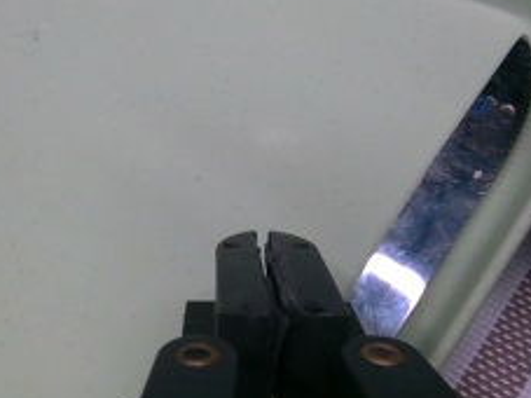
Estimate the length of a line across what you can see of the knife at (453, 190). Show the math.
Real size ~ 1.5 cm
Edges: (426, 173), (477, 205)
Apparent size = sqrt((477 - 426)**2 + (205 - 173)**2) = 60 px
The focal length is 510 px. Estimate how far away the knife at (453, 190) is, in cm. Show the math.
Distance from the camera = focal length * real size / apparent size = 510 * 1.5 / 60 = 12.8 cm
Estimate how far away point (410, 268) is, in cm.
12.1
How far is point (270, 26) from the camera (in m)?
0.164
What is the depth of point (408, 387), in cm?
6.0
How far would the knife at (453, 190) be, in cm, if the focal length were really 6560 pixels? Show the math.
Distance from the camera = focal length * real size / apparent size = 6560 * 1.5 / 60 = 164.0 cm
